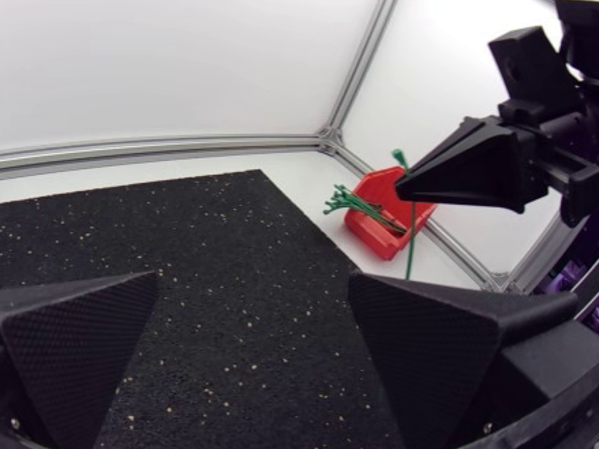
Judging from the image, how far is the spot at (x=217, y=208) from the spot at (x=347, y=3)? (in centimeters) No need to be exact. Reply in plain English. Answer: Taking depth into account, the spot at (x=217, y=208) and the spot at (x=347, y=3) are 64 cm apart.
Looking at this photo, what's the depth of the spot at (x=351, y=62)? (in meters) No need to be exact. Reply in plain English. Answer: The z-distance from the camera to the spot at (x=351, y=62) is 0.83 m.
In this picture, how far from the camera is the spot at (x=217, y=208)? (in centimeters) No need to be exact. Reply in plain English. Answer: The spot at (x=217, y=208) is at a depth of 52 cm.
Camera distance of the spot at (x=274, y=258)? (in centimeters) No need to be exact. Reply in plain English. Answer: The distance between the lens and the spot at (x=274, y=258) is 48 cm.
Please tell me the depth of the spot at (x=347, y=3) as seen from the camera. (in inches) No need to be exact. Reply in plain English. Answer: Measured from the camera, the spot at (x=347, y=3) is 26 in away.
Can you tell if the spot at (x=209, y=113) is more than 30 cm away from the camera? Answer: yep
